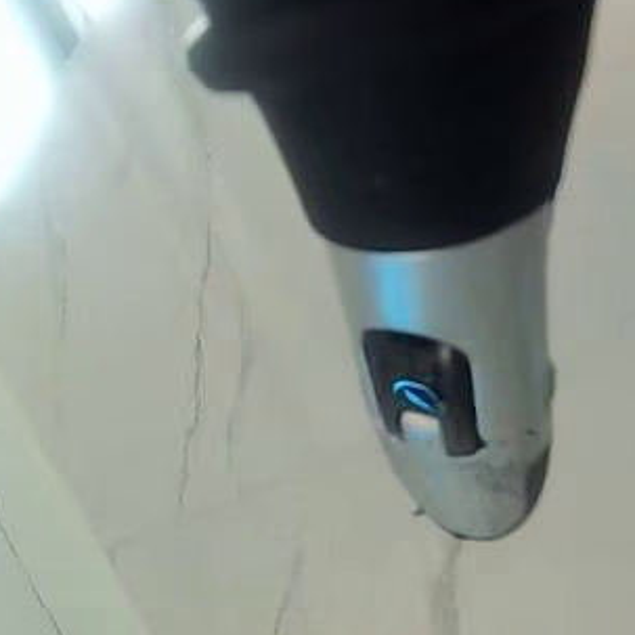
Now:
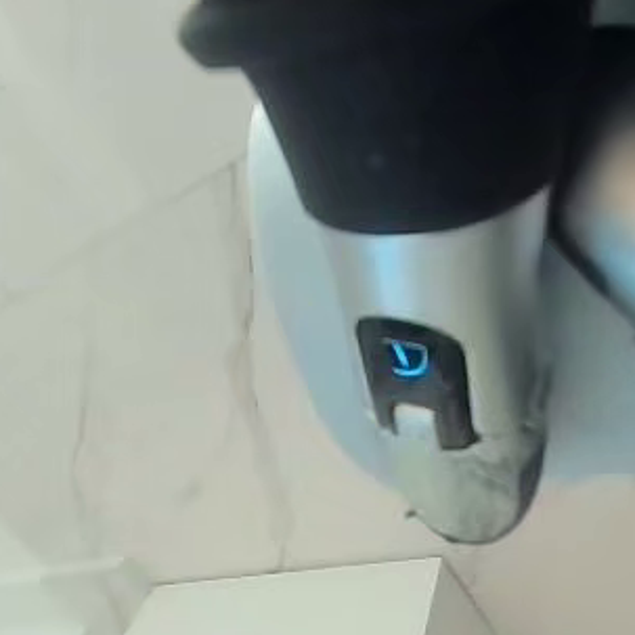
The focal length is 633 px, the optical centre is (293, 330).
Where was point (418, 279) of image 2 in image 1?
moved
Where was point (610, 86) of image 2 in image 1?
moved
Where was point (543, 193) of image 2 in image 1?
on the gripper
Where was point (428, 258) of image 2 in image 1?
moved
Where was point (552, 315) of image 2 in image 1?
moved
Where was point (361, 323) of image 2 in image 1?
on the gripper
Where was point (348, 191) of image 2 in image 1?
on the gripper
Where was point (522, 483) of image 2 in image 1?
on the gripper
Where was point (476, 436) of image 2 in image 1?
on the gripper
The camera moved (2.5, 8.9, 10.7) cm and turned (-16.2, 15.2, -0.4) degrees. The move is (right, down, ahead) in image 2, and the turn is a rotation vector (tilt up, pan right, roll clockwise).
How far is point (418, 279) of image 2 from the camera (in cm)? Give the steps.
Match in image 1: it moved, so can't triangulate
Estimated depth: about 7.0 cm
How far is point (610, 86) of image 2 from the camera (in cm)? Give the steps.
Match in image 1: it moved, so can't triangulate
Estimated depth: about 6.3 cm
